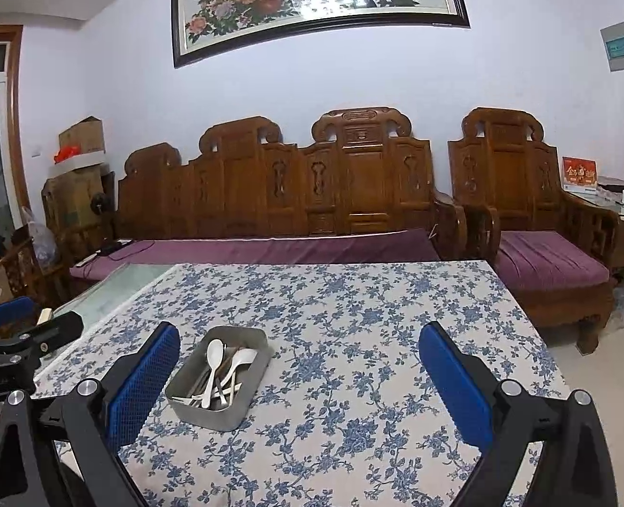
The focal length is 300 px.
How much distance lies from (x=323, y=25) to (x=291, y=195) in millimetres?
994

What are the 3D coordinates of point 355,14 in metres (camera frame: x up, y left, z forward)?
(1.293, -0.254, 1.201)

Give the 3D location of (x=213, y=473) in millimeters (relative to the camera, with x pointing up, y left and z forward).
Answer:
(-300, 129, 302)

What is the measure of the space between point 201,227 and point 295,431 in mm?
1541

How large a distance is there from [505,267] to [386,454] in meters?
0.866

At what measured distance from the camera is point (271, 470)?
311 mm

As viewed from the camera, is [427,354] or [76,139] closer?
[427,354]

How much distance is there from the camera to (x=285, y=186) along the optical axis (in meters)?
1.561

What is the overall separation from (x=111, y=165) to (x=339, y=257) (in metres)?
1.943

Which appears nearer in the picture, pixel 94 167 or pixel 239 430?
pixel 239 430

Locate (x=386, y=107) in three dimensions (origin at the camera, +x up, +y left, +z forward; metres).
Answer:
(0.756, -0.396, 1.371)

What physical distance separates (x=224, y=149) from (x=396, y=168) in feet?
3.228

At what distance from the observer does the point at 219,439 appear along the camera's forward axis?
0.360 m

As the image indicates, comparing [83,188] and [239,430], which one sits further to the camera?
[83,188]

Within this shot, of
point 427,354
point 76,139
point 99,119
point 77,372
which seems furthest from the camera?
point 99,119

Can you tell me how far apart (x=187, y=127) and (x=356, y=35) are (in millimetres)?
1168

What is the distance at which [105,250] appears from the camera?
5.267 feet

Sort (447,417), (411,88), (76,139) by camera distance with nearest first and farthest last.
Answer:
(447,417) → (411,88) → (76,139)

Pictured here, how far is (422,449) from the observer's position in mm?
316

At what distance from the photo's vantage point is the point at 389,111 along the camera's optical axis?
4.454 ft

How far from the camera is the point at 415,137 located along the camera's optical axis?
139.6 cm

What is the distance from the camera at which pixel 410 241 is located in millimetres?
1314

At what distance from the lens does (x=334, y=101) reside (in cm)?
142.6
